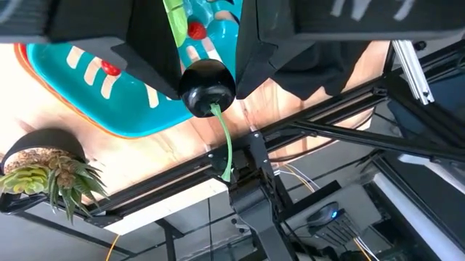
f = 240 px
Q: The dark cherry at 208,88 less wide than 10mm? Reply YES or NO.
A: NO
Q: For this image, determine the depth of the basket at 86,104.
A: 273mm
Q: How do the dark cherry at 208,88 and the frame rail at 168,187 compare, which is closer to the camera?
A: the dark cherry
